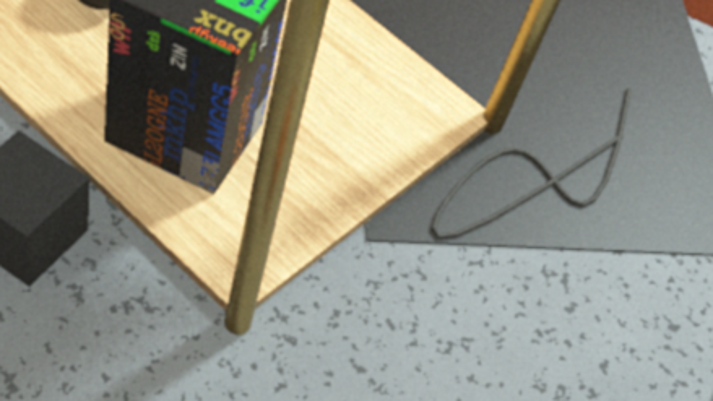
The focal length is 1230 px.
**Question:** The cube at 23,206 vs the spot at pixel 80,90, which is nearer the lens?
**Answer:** the cube at 23,206

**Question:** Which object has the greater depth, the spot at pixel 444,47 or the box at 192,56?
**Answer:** the spot at pixel 444,47

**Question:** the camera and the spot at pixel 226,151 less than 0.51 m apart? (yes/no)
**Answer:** no

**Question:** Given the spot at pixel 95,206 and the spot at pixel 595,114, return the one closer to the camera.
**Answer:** the spot at pixel 95,206

